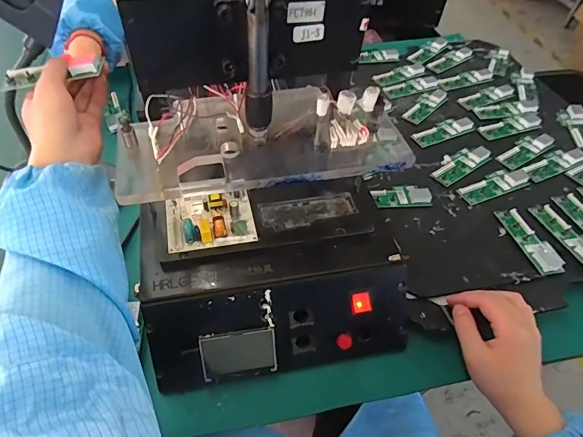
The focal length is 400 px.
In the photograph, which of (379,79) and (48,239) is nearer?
(48,239)

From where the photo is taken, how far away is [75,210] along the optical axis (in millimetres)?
293

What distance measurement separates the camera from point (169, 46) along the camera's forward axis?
12.79 inches

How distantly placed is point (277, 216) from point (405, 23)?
1.802 metres

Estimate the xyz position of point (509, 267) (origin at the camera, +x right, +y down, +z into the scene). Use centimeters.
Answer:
(25.5, 5.9, 48.9)

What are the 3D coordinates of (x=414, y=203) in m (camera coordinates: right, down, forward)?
(0.162, -0.019, 0.549)

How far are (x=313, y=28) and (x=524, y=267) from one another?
36.1 cm

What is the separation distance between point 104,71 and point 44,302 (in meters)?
0.238

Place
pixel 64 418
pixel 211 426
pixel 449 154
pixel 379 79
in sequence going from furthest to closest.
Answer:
pixel 379 79 > pixel 449 154 > pixel 211 426 > pixel 64 418

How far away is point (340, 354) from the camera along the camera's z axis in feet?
1.350

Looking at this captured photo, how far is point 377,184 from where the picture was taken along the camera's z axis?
0.563m

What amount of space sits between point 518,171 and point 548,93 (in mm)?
228

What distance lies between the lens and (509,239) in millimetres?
517

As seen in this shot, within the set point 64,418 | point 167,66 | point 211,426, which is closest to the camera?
point 64,418

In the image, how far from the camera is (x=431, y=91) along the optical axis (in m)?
0.726

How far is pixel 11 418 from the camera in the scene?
0.216 metres

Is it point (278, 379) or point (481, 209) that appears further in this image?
point (481, 209)

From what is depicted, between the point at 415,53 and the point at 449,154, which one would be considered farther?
the point at 415,53

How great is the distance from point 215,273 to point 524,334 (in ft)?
1.011

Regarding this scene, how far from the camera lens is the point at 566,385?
116.5 centimetres

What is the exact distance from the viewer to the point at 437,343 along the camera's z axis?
425 mm

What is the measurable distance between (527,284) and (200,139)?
15.63 inches

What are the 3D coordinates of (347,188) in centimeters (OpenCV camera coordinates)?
(6.1, -3.3, 45.7)
